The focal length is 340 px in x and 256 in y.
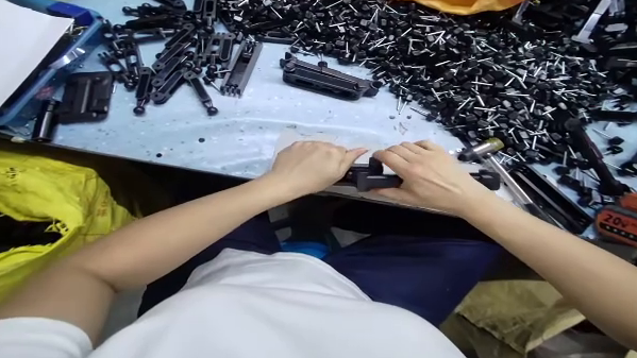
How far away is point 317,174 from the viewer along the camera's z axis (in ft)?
1.324

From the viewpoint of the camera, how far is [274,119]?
0.512m

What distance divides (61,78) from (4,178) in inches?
8.22

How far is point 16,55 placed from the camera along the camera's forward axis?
393 millimetres

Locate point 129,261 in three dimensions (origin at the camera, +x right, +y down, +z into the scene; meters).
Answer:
(-0.171, 0.092, 0.342)

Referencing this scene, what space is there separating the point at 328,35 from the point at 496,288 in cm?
76.7

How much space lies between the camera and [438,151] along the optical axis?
0.399 metres

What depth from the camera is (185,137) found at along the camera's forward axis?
502 millimetres

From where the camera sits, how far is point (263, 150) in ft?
1.657

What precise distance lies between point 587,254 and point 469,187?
11.9 centimetres

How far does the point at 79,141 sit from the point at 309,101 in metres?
0.347

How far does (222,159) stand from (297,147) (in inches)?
5.69

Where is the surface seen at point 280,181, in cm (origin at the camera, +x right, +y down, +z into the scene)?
(-4.3, 0.2, 40.1)

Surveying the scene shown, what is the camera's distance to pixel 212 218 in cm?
36.3

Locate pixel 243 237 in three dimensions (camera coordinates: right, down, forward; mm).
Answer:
(-121, 114, 594)

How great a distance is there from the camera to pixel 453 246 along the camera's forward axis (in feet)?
1.863

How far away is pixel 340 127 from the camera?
20.34 inches
